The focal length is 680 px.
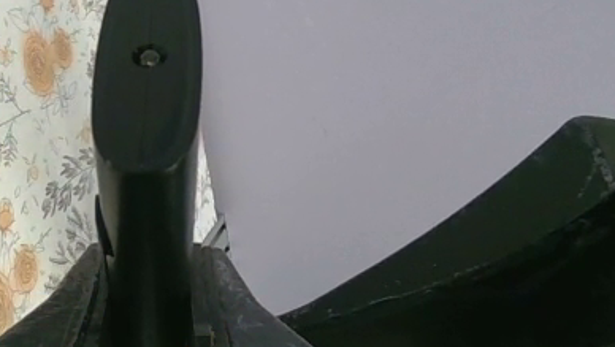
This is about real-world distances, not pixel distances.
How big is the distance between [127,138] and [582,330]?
0.120 meters

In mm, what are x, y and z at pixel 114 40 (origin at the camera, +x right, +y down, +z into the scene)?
(-26, -18, 89)

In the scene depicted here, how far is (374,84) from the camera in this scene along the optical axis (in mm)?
821

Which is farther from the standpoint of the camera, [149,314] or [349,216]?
[349,216]

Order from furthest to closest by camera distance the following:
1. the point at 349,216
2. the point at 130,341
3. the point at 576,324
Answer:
1. the point at 349,216
2. the point at 576,324
3. the point at 130,341

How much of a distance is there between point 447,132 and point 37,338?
772 mm

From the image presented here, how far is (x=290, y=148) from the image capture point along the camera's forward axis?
33.46 inches

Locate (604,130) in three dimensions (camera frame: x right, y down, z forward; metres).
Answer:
(0.061, -0.009, 0.157)

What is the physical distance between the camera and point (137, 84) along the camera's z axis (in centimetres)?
8.6

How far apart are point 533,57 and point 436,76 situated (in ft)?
0.328

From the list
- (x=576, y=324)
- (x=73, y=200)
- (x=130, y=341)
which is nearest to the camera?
(x=130, y=341)

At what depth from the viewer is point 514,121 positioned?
2.686 ft

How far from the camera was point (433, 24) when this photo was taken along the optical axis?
0.799m

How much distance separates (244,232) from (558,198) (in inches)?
29.36

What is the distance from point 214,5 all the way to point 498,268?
0.703 metres

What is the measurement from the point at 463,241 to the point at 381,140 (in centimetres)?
67.3

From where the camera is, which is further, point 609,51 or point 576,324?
point 609,51

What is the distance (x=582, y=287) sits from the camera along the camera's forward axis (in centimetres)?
16.6

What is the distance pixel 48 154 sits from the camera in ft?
1.450

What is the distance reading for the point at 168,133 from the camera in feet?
0.274

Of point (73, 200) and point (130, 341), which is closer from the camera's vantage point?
point (130, 341)

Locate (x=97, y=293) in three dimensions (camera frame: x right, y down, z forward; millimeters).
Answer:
(-33, 19, 104)

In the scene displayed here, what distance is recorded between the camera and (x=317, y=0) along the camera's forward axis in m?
0.802
